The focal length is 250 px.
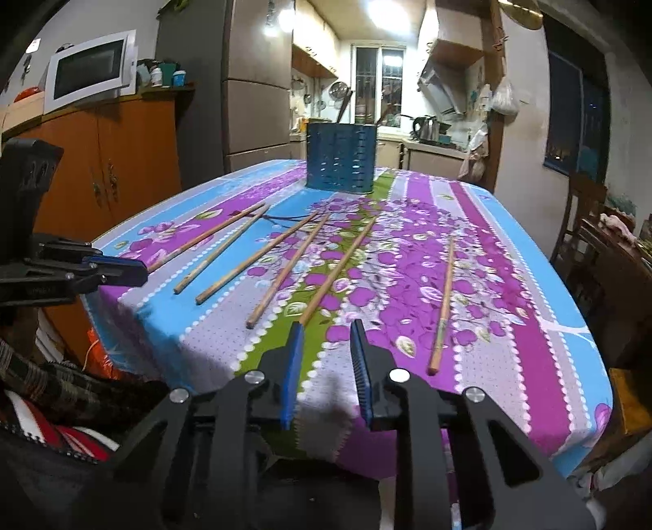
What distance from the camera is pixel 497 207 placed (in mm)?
498

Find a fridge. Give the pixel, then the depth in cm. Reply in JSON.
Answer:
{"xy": [253, 82], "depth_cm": 90.1}

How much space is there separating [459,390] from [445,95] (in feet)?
8.89

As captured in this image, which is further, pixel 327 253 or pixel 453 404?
pixel 327 253

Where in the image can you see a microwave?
(88, 71)

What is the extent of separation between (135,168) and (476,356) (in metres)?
1.14

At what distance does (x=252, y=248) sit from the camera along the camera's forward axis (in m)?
0.29

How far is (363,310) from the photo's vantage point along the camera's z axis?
20.4 cm

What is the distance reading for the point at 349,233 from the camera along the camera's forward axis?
0.33 meters

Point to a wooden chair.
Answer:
(583, 212)

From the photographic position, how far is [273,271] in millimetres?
249

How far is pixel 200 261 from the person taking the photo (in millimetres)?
265

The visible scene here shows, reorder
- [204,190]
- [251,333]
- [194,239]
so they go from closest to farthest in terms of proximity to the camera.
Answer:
[251,333] → [194,239] → [204,190]

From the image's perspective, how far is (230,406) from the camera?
62 millimetres

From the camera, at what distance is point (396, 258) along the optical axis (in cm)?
27.6

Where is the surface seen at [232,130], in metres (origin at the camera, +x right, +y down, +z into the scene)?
(-0.414, -0.604, 0.905)

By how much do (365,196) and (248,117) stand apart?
0.88m

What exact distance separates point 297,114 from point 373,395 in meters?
3.28

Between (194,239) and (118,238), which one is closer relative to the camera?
(194,239)

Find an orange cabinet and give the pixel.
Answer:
(122, 163)

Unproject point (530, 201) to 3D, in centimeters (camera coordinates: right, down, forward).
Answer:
(136.6, -46.0, 122.5)
